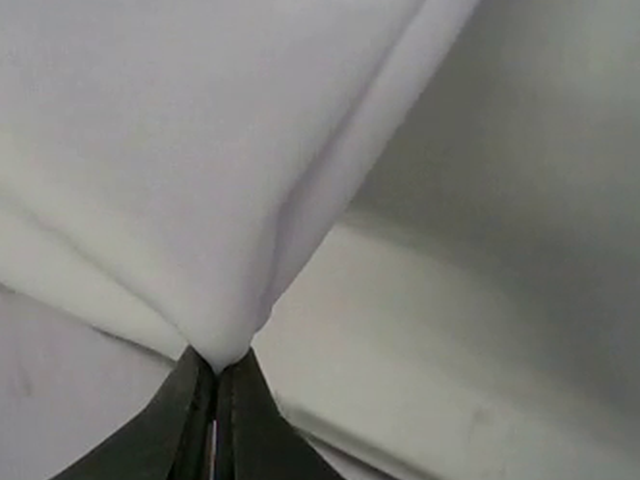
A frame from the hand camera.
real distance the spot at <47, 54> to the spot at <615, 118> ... 144 millimetres.
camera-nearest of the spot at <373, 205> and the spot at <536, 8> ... The spot at <536, 8>.
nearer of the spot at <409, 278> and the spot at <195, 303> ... The spot at <195, 303>.
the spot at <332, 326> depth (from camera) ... 291 millimetres.
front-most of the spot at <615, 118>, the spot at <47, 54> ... The spot at <47, 54>.
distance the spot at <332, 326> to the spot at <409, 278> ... 43 millimetres.
